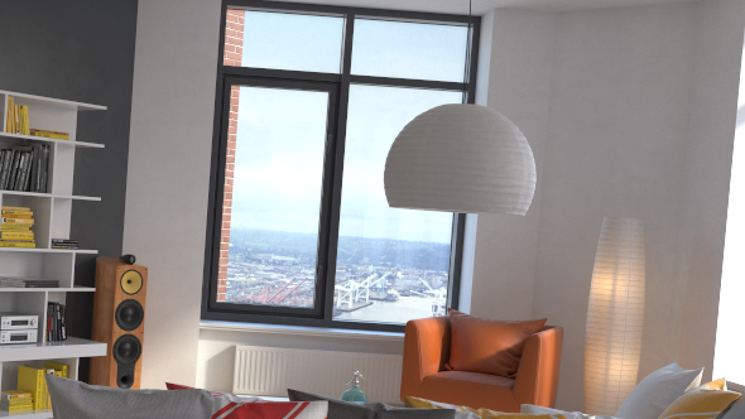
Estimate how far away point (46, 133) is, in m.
7.180
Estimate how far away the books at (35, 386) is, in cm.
720.0
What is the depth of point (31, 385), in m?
7.154
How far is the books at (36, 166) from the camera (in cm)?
716.0
